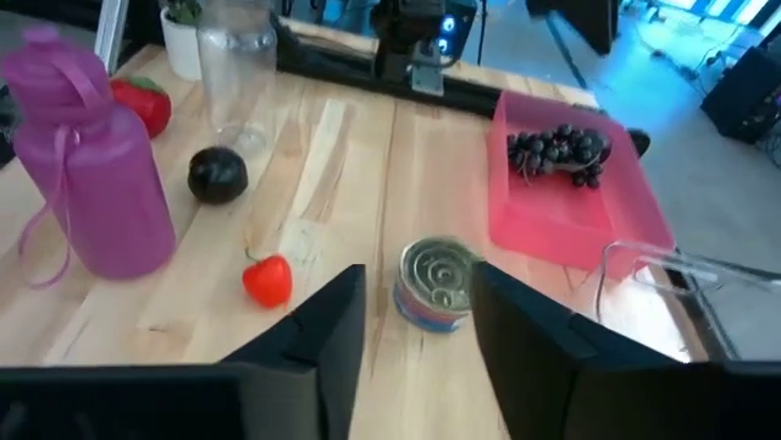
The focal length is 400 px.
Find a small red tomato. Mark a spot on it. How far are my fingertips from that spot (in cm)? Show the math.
Where the fingertips would meet: at (426, 285), depth ≈ 10.9 cm
Small red tomato: at (270, 280), depth ≈ 33.2 cm
Ahead = object depth - fingertip depth = 33.2 - 10.9 = 22.3 cm
Right of the fingertips ≈ -10.8 cm
Down from the fingertips ≈ 3.4 cm
Distance = sqrt(ahead^2 + right^2 + down^2) = sqrt(22.3^2 + (-10.8)^2 + 3.4^2) = 25.0 cm
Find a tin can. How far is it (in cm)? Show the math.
Position in the image: (435, 284)
Opposite edges: (428, 329), (439, 237)
Span in the image = sqrt((439 - 428)^2 + (329 - 237)^2) = 93 px
Physical span ≈ 8.5 cm
Distance = focal length * physical span / span in the image = 400 * 8.5 / 93 = 36.6 cm
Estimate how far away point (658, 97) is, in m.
3.178
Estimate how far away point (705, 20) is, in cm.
417.3
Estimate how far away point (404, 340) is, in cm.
34.8
